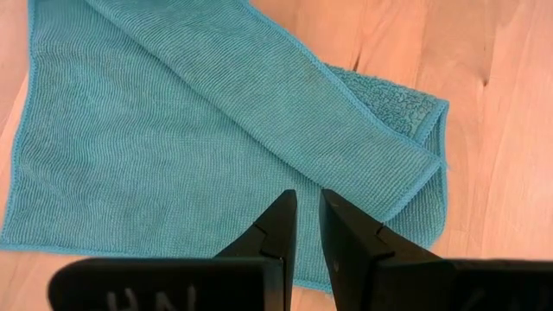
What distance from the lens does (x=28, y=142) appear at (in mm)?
196

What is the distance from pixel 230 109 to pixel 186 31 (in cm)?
6.8

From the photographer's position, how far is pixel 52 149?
19.5 centimetres

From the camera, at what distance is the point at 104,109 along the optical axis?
19.9cm

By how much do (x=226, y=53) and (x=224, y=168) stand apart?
0.270 feet

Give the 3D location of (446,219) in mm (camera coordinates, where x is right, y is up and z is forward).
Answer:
(105, -39, 175)

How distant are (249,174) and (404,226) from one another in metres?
0.102

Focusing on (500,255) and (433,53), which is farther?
(433,53)

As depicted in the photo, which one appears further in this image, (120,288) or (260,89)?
(260,89)

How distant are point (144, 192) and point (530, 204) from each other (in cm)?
24.7

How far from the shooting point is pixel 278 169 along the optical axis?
0.183 metres

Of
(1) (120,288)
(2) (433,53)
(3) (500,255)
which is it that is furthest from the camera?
(2) (433,53)

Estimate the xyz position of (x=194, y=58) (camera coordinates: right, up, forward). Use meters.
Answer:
(-0.059, 0.070, 0.197)

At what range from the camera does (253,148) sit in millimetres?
187

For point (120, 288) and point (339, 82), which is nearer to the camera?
point (120, 288)

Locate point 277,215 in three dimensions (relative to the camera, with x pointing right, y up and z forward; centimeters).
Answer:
(0.0, -1.7, 8.1)

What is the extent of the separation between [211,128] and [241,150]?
2.7 cm

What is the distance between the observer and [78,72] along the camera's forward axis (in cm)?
20.5

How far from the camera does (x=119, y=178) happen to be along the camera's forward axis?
7.44 inches

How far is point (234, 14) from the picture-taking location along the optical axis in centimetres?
20.3

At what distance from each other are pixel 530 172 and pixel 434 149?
0.210 ft

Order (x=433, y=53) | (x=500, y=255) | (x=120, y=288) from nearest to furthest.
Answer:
(x=120, y=288) → (x=500, y=255) → (x=433, y=53)

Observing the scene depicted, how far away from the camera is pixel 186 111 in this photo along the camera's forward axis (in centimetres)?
19.6
